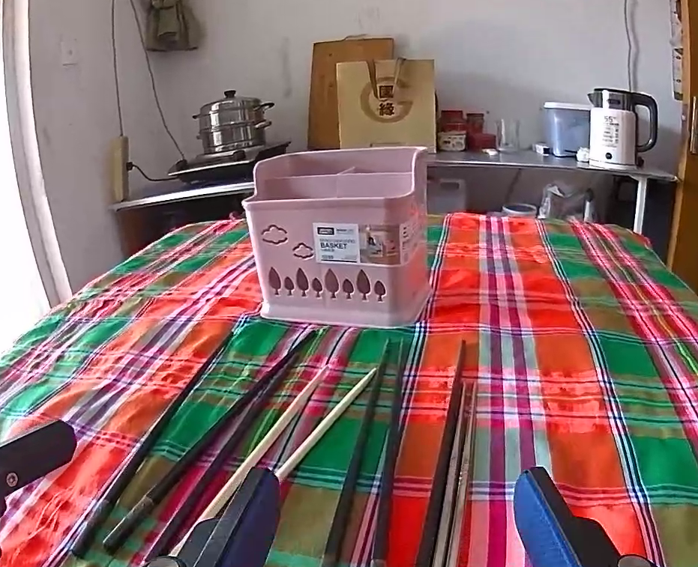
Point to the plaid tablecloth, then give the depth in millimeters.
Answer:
(622, 420), 238 millimeters

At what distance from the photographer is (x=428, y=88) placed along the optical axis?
1.372 m

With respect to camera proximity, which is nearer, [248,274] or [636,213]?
[248,274]

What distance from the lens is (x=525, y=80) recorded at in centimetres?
150.4

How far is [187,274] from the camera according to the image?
22.08 inches

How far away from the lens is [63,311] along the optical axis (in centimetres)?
50.7

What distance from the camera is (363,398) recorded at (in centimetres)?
29.4

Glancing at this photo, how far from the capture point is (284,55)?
168.3 cm

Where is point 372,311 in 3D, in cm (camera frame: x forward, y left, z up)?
(38.6, -2.0, -2.3)

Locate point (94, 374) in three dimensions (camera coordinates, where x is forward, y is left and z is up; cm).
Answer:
(35.8, 22.6, -7.1)

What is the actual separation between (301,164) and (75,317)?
31.7cm

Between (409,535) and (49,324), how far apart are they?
19.25 inches

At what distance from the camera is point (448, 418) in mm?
263

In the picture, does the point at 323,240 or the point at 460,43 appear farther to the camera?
the point at 460,43

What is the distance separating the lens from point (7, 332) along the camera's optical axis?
5.391ft

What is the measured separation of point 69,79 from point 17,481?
1597 millimetres

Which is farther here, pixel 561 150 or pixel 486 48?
pixel 486 48

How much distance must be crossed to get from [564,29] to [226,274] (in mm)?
1572
